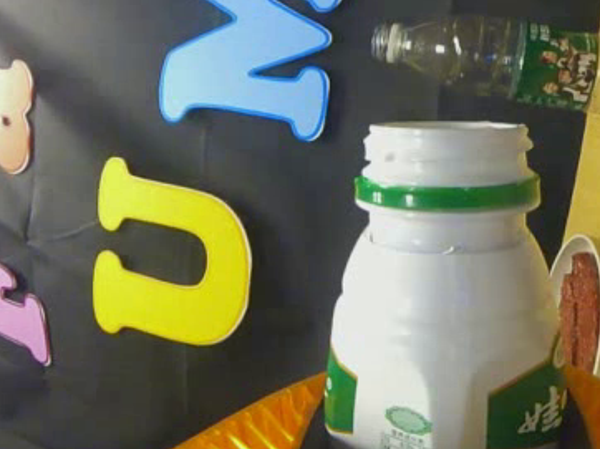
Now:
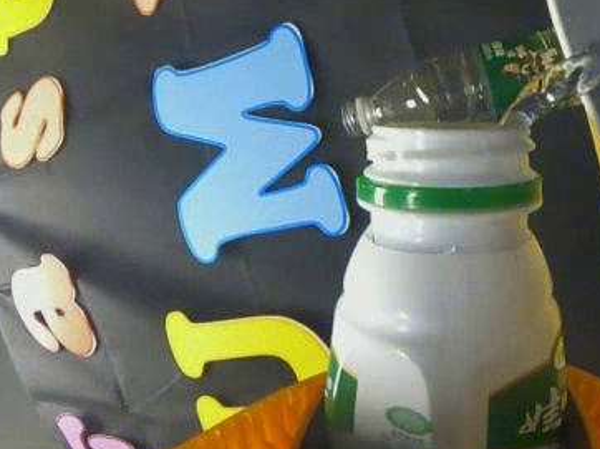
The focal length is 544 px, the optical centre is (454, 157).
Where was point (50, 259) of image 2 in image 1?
[21, 66]
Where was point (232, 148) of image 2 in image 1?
[242, 22]
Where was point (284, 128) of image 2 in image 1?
[300, 22]
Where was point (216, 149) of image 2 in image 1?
[225, 18]
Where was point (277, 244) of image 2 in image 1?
[244, 127]
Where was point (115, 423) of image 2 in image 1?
[8, 250]
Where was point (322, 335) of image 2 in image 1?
[251, 238]
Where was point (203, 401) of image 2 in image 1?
[105, 257]
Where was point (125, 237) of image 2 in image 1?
[101, 69]
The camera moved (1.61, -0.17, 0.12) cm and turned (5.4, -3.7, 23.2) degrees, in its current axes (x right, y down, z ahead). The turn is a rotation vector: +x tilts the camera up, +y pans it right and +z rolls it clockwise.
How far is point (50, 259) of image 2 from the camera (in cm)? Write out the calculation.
Match in image 1: (21, 66)
Lens distortion: too large to triangulate
Depth ≈ 87.0 cm
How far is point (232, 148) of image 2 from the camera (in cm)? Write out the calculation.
Match in image 1: (242, 22)
Lens distortion: too large to triangulate
Depth ≈ 81.5 cm
